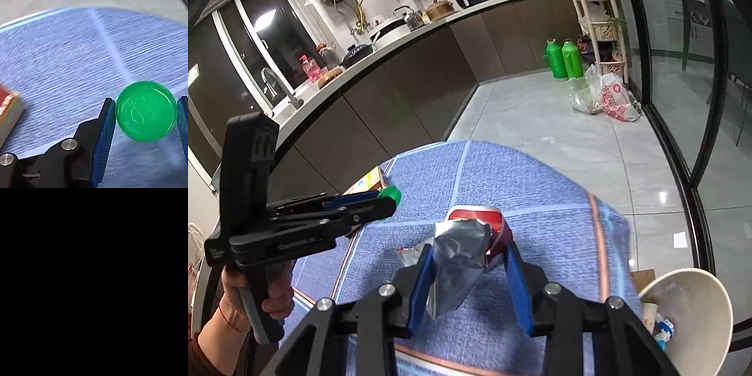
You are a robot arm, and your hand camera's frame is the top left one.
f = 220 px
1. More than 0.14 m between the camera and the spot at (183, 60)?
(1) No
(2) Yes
(2)
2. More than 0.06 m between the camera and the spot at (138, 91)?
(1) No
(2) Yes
(2)
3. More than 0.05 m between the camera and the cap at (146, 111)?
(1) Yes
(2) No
(1)
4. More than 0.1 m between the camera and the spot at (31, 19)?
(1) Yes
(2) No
(1)
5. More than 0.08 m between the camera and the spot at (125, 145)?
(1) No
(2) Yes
(2)
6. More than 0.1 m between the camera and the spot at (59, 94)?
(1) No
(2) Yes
(2)
